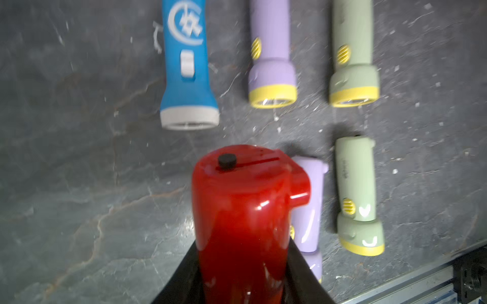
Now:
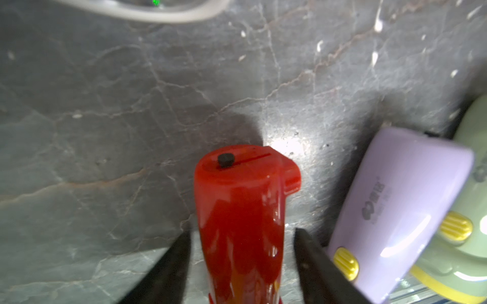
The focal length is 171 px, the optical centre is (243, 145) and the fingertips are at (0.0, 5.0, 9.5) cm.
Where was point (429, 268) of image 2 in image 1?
[347, 237]
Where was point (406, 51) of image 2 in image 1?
[292, 125]
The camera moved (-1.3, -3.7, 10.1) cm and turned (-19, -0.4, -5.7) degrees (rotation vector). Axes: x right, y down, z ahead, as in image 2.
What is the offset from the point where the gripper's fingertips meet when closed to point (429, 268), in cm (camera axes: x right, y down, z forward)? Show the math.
In image 1: (347, 237)
Lens distortion: small
With the camera's turn undone = (347, 237) rotated by (19, 0.4, 5.7) degrees = (331, 182)
Disparity in x = 331 − 429 = -98 px
Pixels from centre = 331 − 243 = 88 px
Depth = (focal length × move right − pixels from centre × move ahead) / disparity = (171 × (-1.3) − 88 × 10.1) / (-98) = (-222.3 − 888.8) / (-98) = -1111.1 / (-98) = 11.3 cm
Right of the camera ≈ 12.4 cm
Down from the camera ≈ 7.7 cm
Offset = (right, down, depth) − fingertips = (12.4, 7.7, 11.3) − (0.0, 5.0, 9.5) = (12.4, 2.7, 1.8) cm
Between the fingers? no
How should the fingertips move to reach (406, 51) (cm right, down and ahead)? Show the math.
In image 1: (292, 125)
Lens distortion: small
With the camera's turn undone = (292, 125) rotated by (19, 0.4, 5.7) degrees = (303, 69)
Disparity in x = 303 − 406 = -103 px
Pixels from centre = 303 − 243 = 60 px
Depth = (focal length × move right − pixels from centre × move ahead) / disparity = (171 × (-1.3) − 60 × 10.1) / (-103) = (-222.3 − 606) / (-103) = -828.3 / (-103) = 8.0 cm
Right of the camera ≈ 7.8 cm
Down from the camera ≈ -4.2 cm
Offset = (right, down, depth) − fingertips = (7.8, -4.2, 8.0) − (0.0, 5.0, 9.5) = (7.8, -9.2, -1.5) cm
Between the fingers? no
